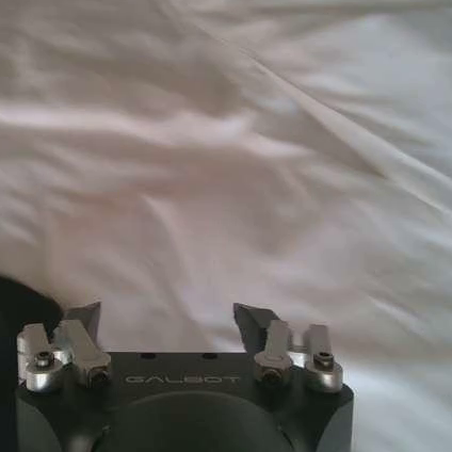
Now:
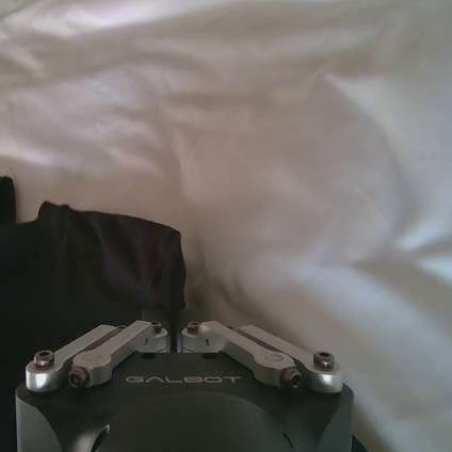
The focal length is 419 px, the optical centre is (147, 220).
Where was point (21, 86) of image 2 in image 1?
out of view
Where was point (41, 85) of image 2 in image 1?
out of view
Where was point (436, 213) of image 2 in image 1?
[184, 279]
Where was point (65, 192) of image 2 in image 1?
out of view
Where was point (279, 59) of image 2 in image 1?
[123, 176]
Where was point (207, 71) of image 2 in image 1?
[78, 174]
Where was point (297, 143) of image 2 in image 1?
[123, 231]
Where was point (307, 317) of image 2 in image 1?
[109, 336]
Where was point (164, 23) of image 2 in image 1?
[54, 133]
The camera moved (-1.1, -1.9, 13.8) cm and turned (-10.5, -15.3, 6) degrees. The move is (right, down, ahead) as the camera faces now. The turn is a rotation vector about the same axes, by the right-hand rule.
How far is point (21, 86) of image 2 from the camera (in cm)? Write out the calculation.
Same point in image 1: out of view, so can't triangulate
Depth ≈ 57.1 cm
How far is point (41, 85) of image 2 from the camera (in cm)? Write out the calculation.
Same point in image 1: out of view, so can't triangulate
Depth ≈ 52.9 cm
